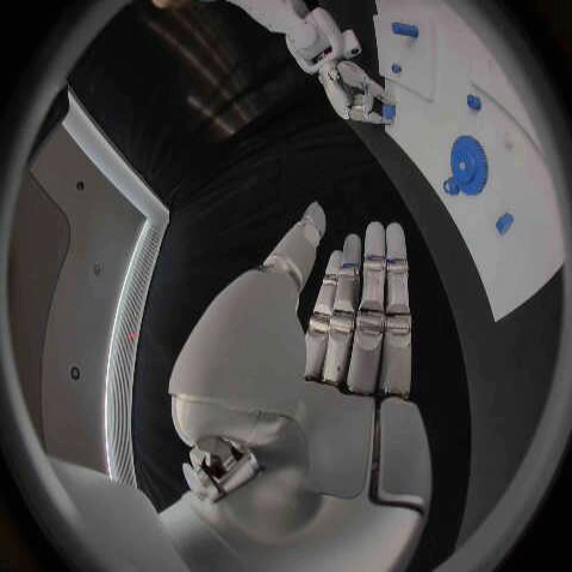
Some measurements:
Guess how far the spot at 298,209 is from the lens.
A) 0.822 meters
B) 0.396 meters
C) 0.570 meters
A
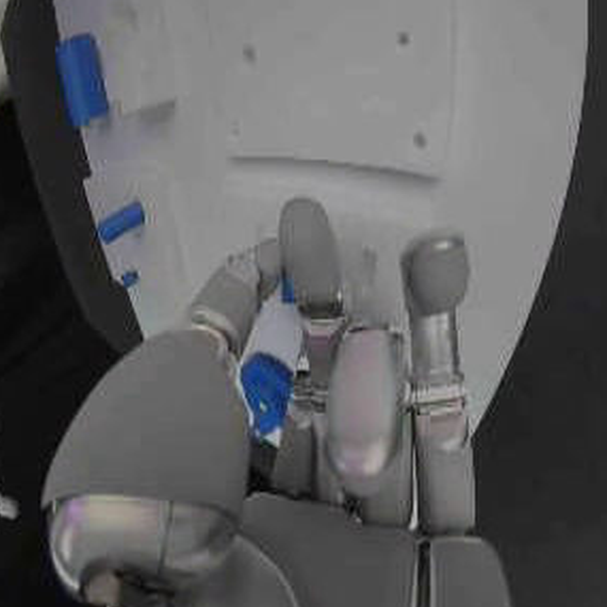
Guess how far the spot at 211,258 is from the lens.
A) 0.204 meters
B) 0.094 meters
A
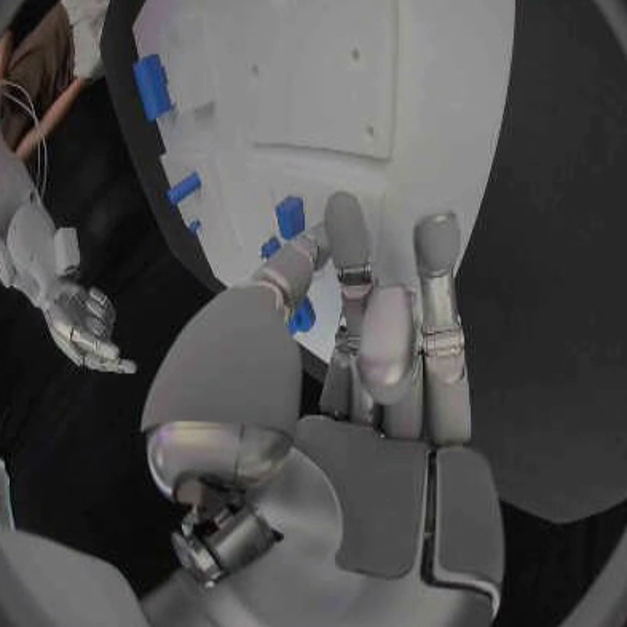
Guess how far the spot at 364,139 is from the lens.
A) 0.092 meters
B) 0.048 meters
A
